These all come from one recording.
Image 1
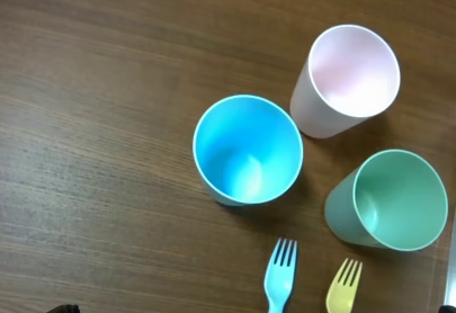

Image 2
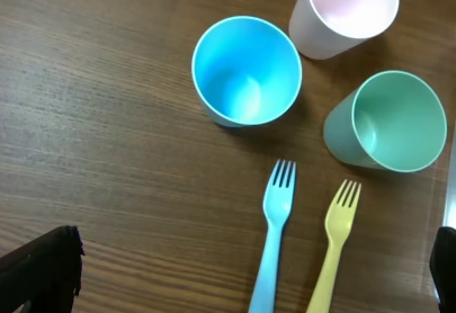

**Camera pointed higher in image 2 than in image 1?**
No.

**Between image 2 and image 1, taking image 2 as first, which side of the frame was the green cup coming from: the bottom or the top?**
The top.

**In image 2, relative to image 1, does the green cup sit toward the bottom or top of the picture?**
Top.

